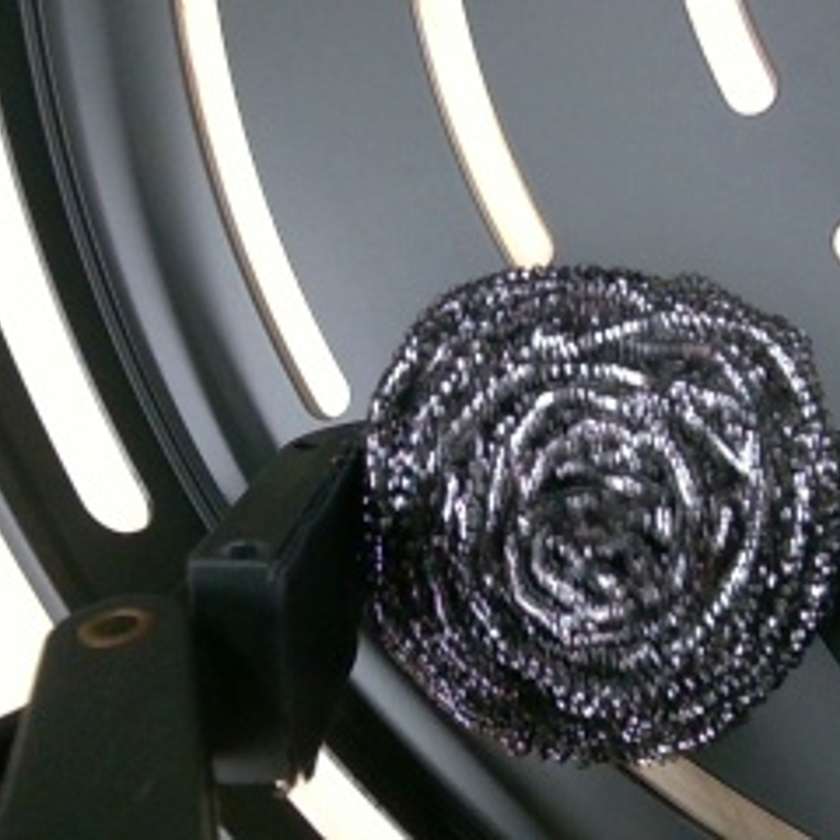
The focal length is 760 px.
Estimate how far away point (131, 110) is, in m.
0.129
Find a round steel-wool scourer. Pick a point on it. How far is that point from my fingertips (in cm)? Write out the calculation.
Where the fingertips would meet: pixel (569, 463), depth: about 11.2 cm
Round steel-wool scourer: pixel (607, 526), depth: about 6.7 cm
Ahead = object depth - fingertip depth = 6.7 - 11.2 = -4.5 cm
Right of the fingertips: about 0.0 cm
Down from the fingertips: about 0.3 cm
Straight-line distance = sqrt(ahead^2 + right^2 + down^2) = sqrt((-4.5)^2 + 0.0^2 + 0.3^2) = 4.5 cm
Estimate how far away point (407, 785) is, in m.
0.125
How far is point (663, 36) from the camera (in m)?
0.116
